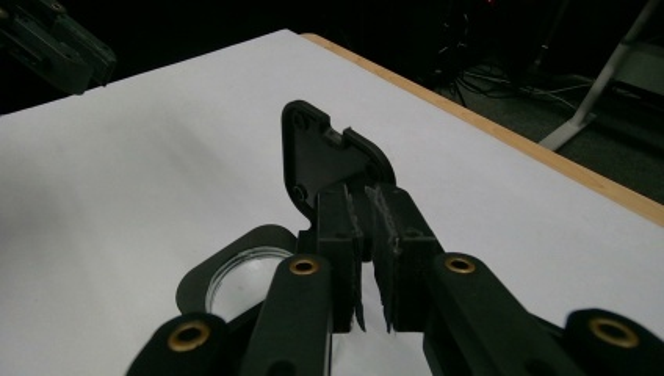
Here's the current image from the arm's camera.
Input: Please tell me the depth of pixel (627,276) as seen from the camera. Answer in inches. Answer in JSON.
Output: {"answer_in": 11.0}
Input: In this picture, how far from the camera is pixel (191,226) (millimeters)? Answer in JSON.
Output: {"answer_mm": 310}
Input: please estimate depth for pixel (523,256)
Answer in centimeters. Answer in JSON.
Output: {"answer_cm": 29.2}
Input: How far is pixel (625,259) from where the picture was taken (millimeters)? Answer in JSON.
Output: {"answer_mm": 292}
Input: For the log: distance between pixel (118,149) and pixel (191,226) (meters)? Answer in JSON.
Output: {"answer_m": 0.153}
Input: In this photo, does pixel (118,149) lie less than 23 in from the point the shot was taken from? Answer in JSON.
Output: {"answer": true}
